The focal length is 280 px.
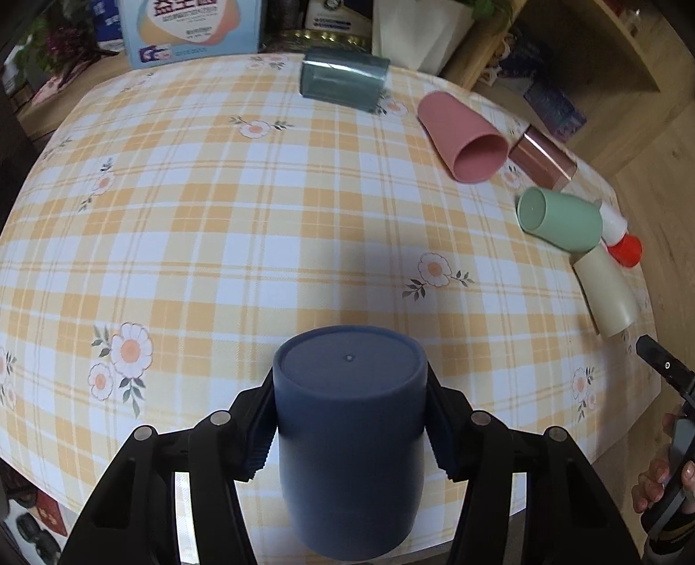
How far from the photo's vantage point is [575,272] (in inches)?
10.34

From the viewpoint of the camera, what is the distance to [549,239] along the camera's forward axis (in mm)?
244

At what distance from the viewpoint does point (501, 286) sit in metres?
0.221

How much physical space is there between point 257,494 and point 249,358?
88 millimetres

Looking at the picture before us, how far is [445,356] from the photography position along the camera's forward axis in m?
0.186

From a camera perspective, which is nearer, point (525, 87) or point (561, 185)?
point (561, 185)

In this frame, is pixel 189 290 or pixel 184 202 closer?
pixel 189 290

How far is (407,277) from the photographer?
202mm

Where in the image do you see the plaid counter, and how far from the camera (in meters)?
(260, 218), 0.194 meters

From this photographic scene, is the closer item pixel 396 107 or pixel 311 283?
pixel 311 283

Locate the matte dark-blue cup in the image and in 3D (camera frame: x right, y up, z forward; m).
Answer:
(351, 439), at (0.001, -0.046, 0.073)

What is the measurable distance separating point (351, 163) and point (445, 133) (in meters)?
0.098

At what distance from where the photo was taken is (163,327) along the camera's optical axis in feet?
0.495

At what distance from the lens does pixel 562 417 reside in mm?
188

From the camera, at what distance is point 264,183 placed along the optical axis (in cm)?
20.7

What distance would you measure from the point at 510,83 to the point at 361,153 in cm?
65.8

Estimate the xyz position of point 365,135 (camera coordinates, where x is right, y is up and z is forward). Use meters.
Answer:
(0.018, 0.149, 0.253)

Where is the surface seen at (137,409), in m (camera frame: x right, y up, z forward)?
(-0.136, -0.080, 0.127)

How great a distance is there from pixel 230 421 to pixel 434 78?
0.486m
